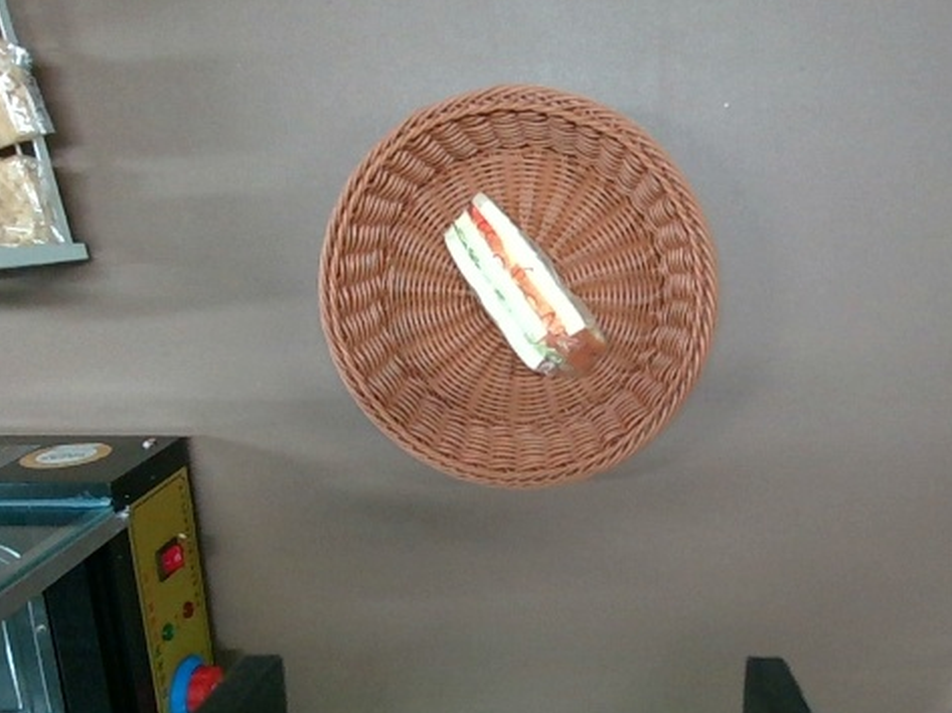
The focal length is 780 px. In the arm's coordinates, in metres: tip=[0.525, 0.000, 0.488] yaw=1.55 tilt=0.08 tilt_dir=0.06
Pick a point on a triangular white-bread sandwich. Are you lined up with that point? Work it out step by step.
Triangular white-bread sandwich: pixel (548, 327)
Going straight down, the gripper lands at: (553, 366)
Gap right in the image ≈ -0.002 m
Gap up in the image ≈ 0.024 m
Image right, in the arm's axes = (cos(yaw), sin(yaw)) = (cos(1.55), sin(1.55)) = (0.021, 1.000)
Image up, in the arm's axes = (-sin(yaw), cos(yaw)) = (-1.000, 0.021)
Move = gap right * image right + gap up * image up = -0.002 * (0.021, 1.000) + 0.024 * (-1.000, 0.021) = (-0.024, -0.001) m
New position = tip + move = (0.525, 0.000) + (-0.024, -0.001) = (0.501, -0.001) m
Distance to move = sqrt((-0.024)^2 + (-0.001)^2) = 0.024 m
Lined up (within 0.02 m)? 0.024 >= 0.02, so no
